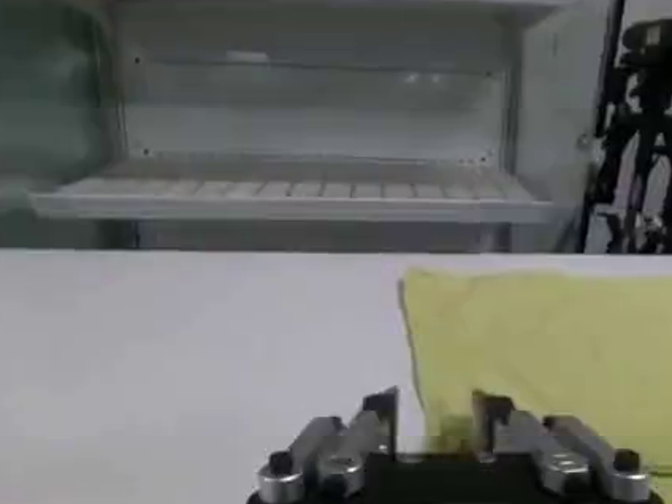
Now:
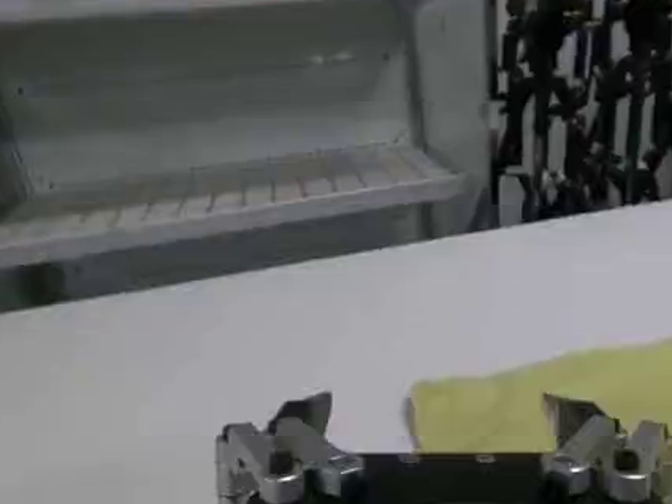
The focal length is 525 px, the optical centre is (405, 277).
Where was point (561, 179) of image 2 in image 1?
[657, 225]
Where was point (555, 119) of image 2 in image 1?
[660, 160]
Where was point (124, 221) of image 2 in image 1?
[206, 192]
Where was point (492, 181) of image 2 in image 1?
[582, 216]
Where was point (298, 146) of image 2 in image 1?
[385, 150]
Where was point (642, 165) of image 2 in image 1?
out of view
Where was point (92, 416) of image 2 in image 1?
[121, 364]
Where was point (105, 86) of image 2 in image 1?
[213, 64]
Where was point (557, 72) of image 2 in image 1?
[669, 111]
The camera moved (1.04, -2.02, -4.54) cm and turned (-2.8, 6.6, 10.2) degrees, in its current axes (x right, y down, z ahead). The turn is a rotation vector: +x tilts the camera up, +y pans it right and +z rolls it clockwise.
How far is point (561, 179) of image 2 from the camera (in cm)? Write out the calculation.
Same point in image 1: (657, 225)
Lens distortion: small
Without the rotation = (657, 225) rotated by (2.8, -6.6, -10.2) degrees = (573, 165)
Parallax in y = 165 - 179 = -14 px
Pixels from centre = 165 - 277 = -112 px
Depth = (focal length · move down - pixels from centre · move ahead) / parallax = (525 · (-2.02) - (-112) · (-4.54)) / (-14) = (-1060.5 - 508.48) / (-14) = -1568.98 / (-14) = 112.1 cm
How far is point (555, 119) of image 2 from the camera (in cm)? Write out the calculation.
Same point in image 1: (660, 160)
Lens distortion: small
Without the rotation = (660, 160) rotated by (2.8, -6.6, -10.2) degrees = (566, 102)
Parallax in y = 102 - 119 = -17 px
Pixels from centre = 102 - 277 = -175 px
Depth = (focal length · move down - pixels from centre · move ahead) / parallax = (525 · (-2.02) - (-175) · (-4.54)) / (-17) = (-1060.5 - 794.5) / (-17) = -1855 / (-17) = 109.1 cm
